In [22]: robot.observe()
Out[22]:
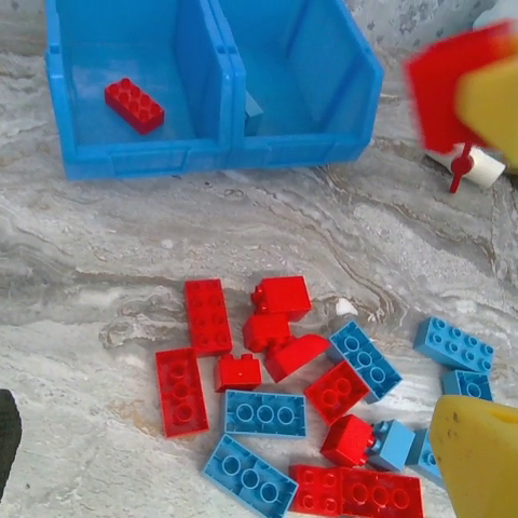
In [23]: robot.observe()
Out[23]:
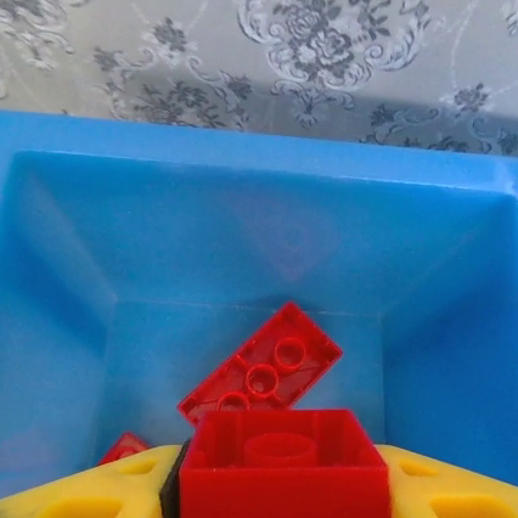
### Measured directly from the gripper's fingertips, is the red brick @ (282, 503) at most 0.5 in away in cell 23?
no

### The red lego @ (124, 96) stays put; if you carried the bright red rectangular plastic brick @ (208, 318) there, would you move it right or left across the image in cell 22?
left

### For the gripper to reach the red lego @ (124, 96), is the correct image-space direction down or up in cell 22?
up

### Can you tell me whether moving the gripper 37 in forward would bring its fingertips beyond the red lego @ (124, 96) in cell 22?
yes

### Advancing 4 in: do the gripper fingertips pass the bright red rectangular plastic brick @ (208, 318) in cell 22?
no

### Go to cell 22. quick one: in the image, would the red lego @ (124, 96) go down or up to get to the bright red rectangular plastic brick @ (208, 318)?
down

